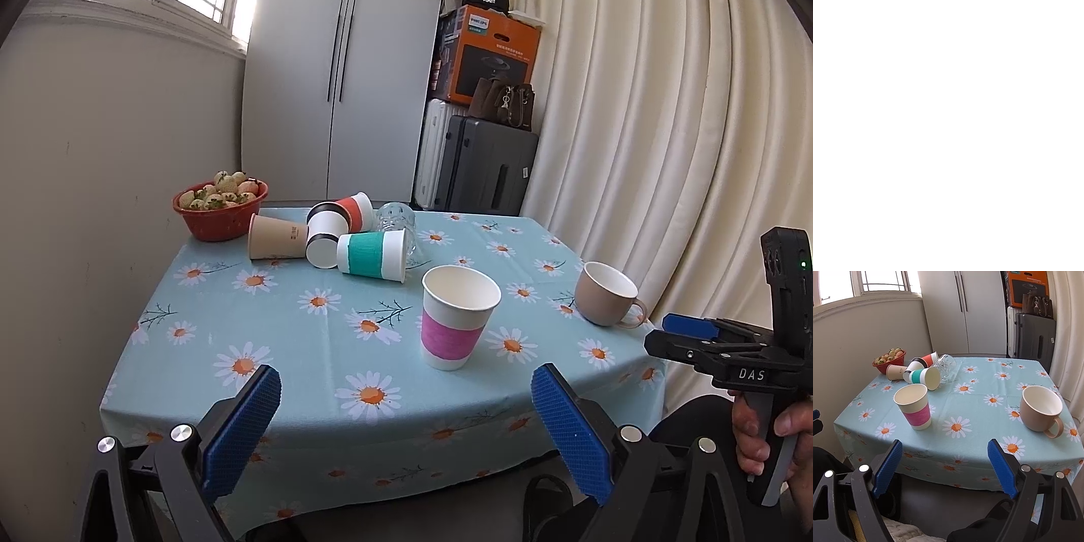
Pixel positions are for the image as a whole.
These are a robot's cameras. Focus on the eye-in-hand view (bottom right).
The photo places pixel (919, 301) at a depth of 1275 millimetres.
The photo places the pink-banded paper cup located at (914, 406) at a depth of 258 millimetres.
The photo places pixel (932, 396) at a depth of 413 millimetres.
